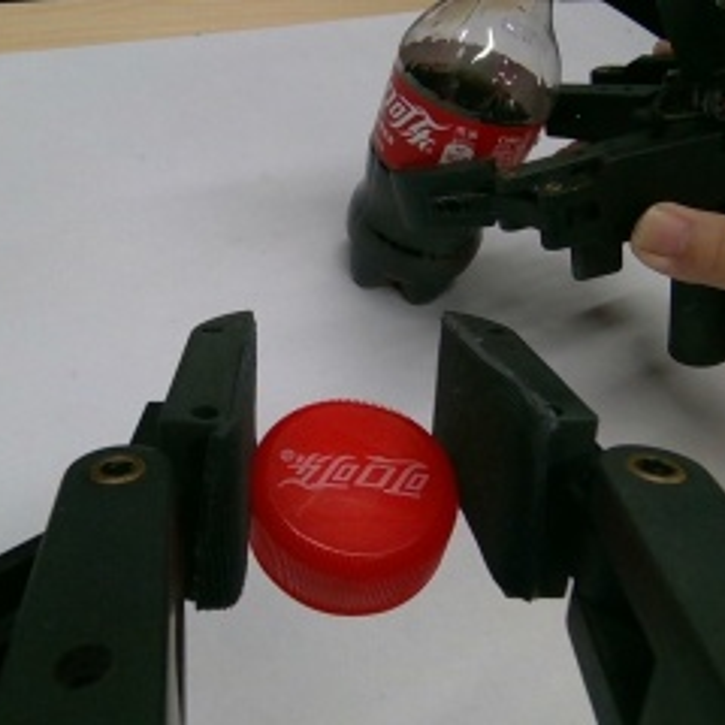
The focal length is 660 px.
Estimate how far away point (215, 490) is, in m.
0.080
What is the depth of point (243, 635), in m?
0.206
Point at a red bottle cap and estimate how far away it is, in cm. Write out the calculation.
Pixel: (354, 505)
Opposite edges: (354, 403), (354, 614)
Size in pixels = 614 - 403 = 211 px
Actual size ≈ 3.1 cm
Distance = focal length × actual size / size in pixels = 660 × 3.1 / 211 = 9.7 cm
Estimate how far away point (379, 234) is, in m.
0.284
